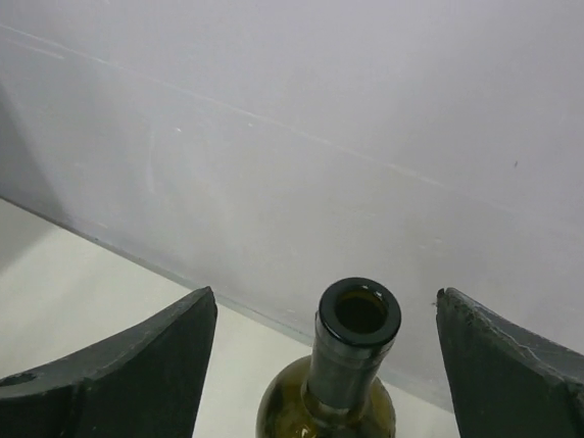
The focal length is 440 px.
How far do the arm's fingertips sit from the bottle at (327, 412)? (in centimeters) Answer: 7.1 centimetres
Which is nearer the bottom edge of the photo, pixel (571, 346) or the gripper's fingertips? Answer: pixel (571, 346)
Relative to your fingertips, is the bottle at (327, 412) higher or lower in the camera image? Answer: lower
